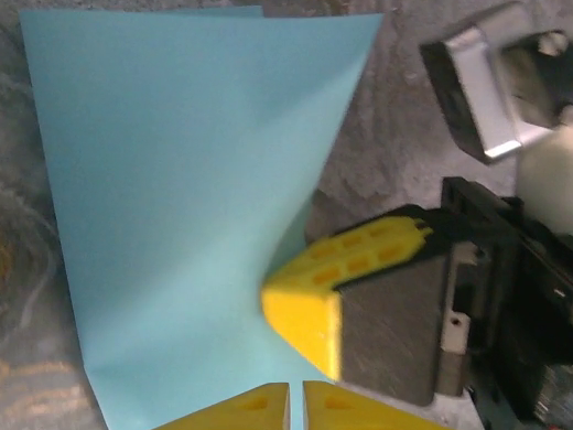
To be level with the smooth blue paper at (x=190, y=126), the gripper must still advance 2.7 in.
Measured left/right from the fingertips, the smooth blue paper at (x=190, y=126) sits 1.3 in to the left.
